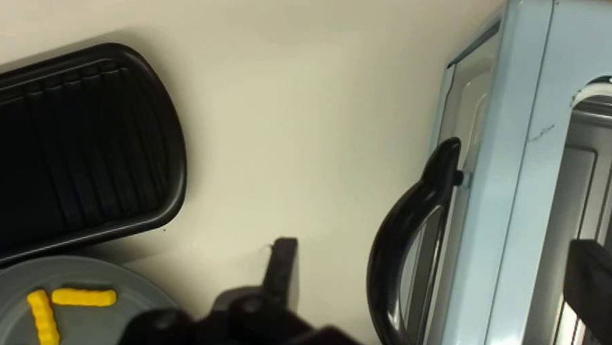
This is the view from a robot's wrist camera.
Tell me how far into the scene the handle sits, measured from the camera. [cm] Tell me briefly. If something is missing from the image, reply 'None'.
Depth: 24.9 cm.
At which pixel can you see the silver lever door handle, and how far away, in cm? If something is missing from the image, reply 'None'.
None
